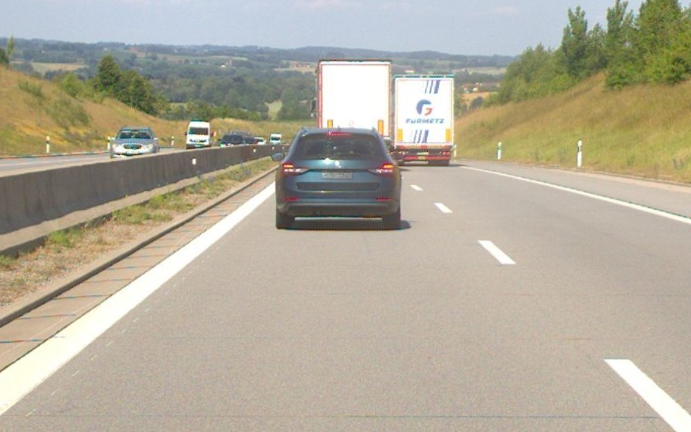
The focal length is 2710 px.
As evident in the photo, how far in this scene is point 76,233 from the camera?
31.7 meters

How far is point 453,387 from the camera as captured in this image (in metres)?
15.6

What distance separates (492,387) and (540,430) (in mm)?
2160

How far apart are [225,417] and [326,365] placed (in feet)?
9.65

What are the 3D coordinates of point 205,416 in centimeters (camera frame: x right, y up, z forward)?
(-72, -103, 1403)

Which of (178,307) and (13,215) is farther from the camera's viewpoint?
(13,215)

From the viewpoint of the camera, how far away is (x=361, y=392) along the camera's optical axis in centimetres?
1522

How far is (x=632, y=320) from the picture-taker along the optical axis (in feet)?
67.6

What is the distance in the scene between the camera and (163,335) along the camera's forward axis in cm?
1919

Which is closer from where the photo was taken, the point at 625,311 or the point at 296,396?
the point at 296,396

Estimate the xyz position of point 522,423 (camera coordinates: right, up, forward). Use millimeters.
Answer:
(898, -1040, 13700)

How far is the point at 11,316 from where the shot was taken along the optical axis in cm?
2083

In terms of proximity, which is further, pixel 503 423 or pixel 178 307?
pixel 178 307

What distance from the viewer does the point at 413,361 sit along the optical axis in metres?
17.2

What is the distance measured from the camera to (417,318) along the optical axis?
2097cm

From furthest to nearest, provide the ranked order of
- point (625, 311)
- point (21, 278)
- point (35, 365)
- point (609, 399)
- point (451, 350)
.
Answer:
point (21, 278) → point (625, 311) → point (451, 350) → point (35, 365) → point (609, 399)

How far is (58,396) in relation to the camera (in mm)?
14962

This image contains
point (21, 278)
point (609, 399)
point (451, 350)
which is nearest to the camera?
point (609, 399)

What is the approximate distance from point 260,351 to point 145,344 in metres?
1.03

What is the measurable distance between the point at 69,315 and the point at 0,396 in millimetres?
6541

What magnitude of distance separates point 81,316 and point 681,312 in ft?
15.8

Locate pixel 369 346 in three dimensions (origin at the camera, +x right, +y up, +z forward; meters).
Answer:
(0.16, -0.88, 18.40)

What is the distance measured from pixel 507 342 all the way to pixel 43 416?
550 cm
